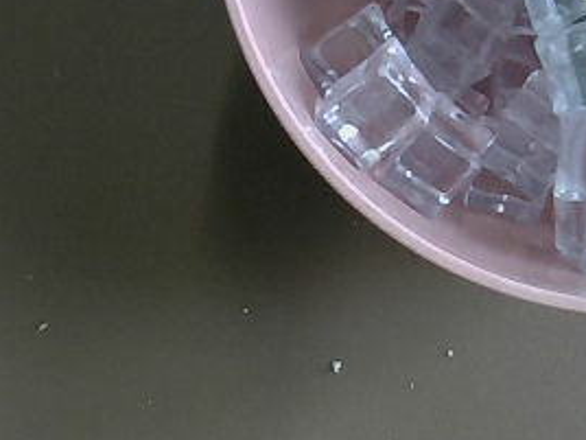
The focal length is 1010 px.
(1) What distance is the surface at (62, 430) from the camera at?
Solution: I'd estimate 33.8 cm.
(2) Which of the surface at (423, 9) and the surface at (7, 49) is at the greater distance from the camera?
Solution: The surface at (7, 49), I'd say.
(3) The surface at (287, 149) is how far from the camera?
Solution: Close to 33.7 cm.
